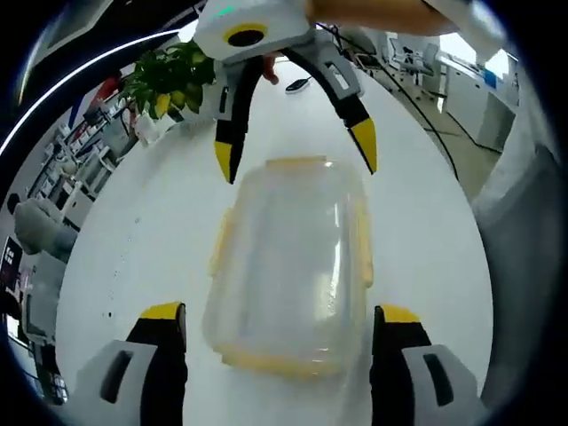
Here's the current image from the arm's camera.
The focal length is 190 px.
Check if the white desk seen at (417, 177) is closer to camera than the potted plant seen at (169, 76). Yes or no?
Yes
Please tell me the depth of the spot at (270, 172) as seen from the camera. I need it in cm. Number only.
29.3
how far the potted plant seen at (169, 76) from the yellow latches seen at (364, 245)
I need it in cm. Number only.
55.2
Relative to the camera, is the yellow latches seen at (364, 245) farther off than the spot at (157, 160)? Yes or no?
No
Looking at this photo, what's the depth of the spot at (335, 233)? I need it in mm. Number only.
208
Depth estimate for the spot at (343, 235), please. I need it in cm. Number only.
20.4
